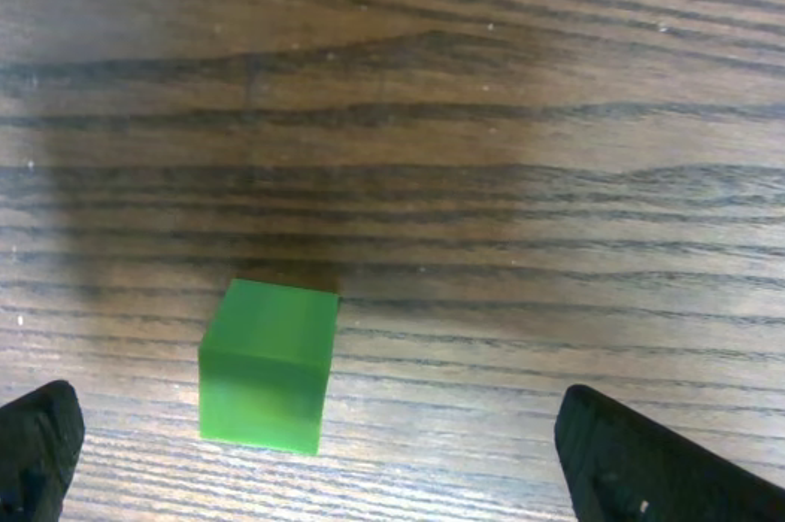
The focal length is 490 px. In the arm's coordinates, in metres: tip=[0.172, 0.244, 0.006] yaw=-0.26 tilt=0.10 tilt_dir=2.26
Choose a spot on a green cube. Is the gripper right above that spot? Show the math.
Green cube: at (270, 364)
Where the gripper would land: (321, 408)
Gap right in the image ≈ -0.009 m
Gap up in the image ≈ 0.012 m
Image right, in the arm's axes = (cos(yaw), sin(yaw)) = (cos(-0.26), sin(-0.26)) = (0.966, -0.257)
Image up, in the arm's axes = (-sin(yaw), cos(yaw)) = (0.257, 0.966)
Move = gap right · image right + gap up · image up = -0.009 · (0.966, -0.257) + 0.012 · (0.257, 0.966) = (-0.006, 0.014) m
New position = tip + move = (0.172, 0.244) + (-0.006, 0.014) = (0.166, 0.258) m
Distance to move = √((-0.006)² + 0.014²) = 0.015 m
Lined up (within 0.02 m)? 0.015 < 0.02, so yes
